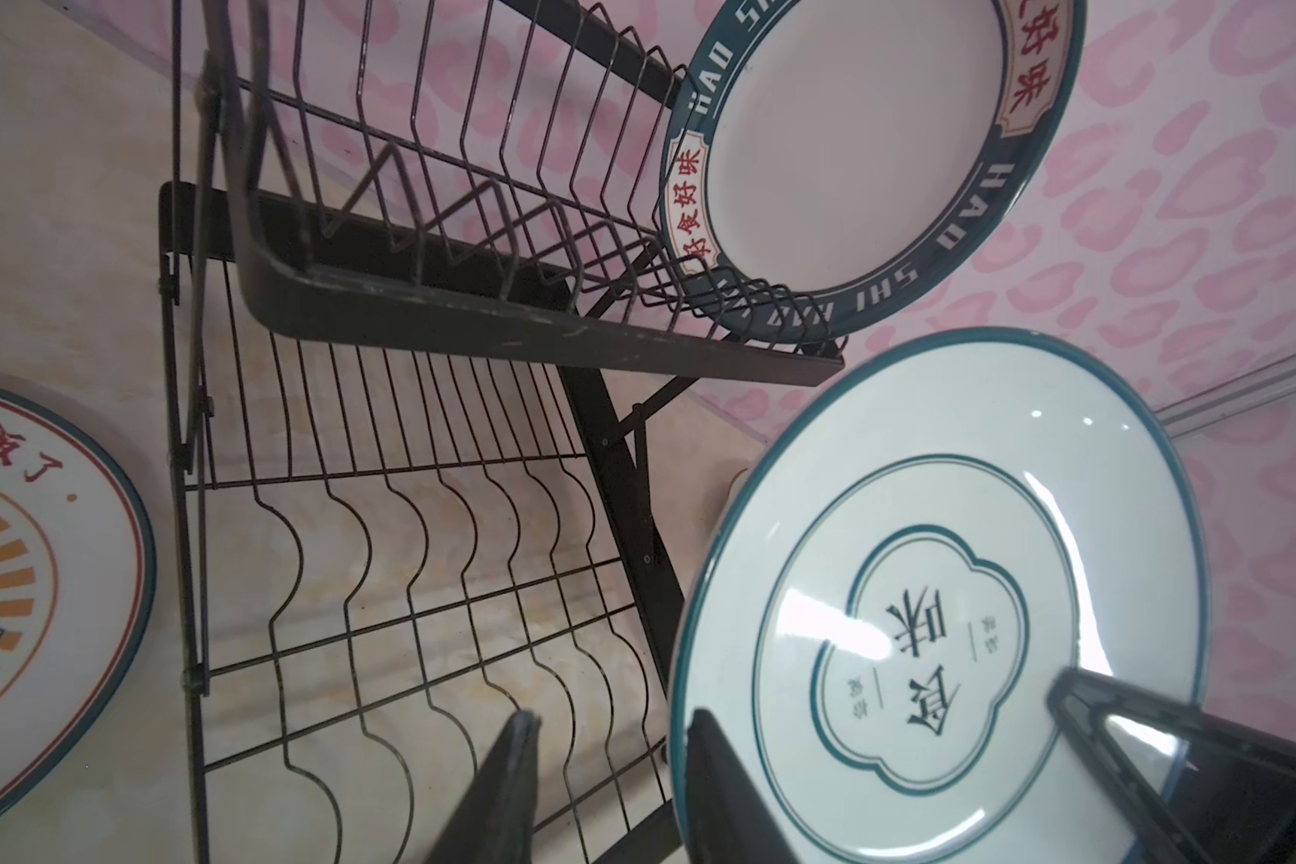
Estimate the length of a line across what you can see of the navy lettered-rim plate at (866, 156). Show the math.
Real size ≈ 18.7 cm
Opposite edges: (661, 171), (1034, 171)
Size in the image = 1034 − 661 = 373 px
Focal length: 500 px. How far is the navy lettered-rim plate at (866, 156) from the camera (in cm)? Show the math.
Distance from the camera = focal length × real size / size in the image = 500 × 18.7 / 373 = 25.1 cm
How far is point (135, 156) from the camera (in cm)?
34.6
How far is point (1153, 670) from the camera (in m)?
0.19
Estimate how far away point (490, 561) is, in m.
0.36
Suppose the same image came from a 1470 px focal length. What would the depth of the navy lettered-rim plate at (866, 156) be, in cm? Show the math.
Distance from the camera = focal length × real size / size in the image = 1470 × 18.7 / 373 = 73.7 cm
